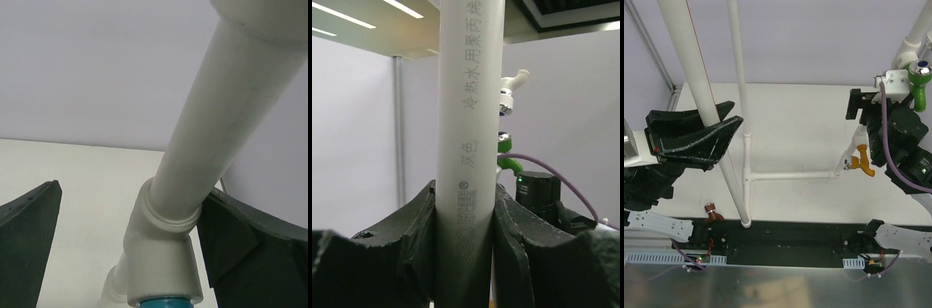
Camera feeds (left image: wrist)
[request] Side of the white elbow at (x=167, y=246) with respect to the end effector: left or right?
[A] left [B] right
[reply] B
